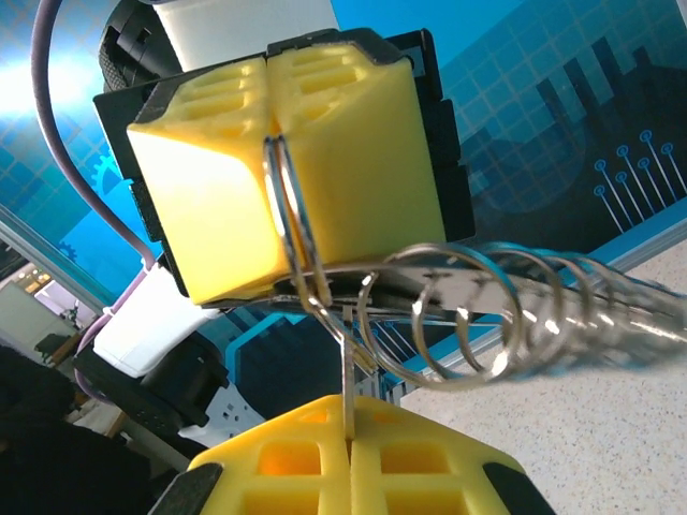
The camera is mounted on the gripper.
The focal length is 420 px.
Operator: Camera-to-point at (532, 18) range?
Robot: Around 57.5 centimetres.
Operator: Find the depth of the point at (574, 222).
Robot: Around 71.2 centimetres.
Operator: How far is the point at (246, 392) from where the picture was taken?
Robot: Around 90.0 centimetres.
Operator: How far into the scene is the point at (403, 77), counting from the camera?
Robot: Around 6.9 centimetres.
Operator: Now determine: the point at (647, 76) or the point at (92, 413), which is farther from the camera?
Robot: The point at (92, 413).
